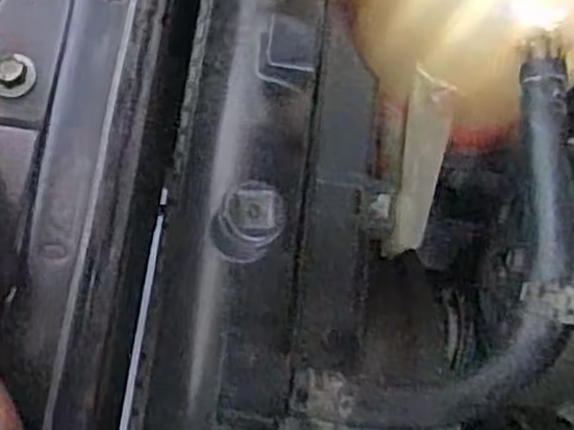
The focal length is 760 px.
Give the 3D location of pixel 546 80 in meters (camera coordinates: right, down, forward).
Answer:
(0.086, -0.045, 0.273)

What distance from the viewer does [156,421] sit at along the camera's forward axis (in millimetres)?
262

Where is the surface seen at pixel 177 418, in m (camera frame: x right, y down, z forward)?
(-0.038, 0.070, 0.262)

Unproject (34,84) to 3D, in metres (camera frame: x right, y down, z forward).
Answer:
(-0.089, -0.046, 0.259)

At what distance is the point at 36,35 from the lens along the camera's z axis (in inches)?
10.34

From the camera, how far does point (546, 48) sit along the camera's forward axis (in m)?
0.28

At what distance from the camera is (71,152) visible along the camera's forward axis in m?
0.23

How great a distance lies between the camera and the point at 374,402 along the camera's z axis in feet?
0.79

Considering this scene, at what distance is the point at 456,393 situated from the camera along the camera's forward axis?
0.24m

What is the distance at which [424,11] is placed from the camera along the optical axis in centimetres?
30.3

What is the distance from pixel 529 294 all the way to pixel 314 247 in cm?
7.8

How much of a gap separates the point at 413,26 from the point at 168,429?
18.0 centimetres

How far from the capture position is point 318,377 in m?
0.23

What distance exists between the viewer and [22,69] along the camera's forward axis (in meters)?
0.25
